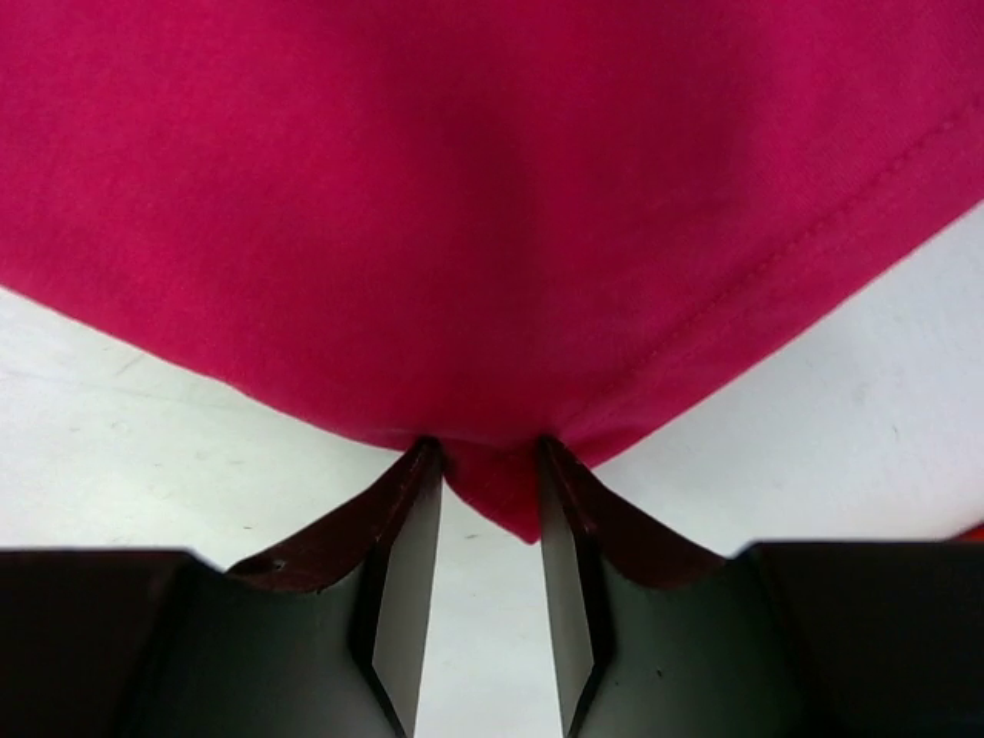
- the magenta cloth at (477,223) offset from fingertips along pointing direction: 10 mm
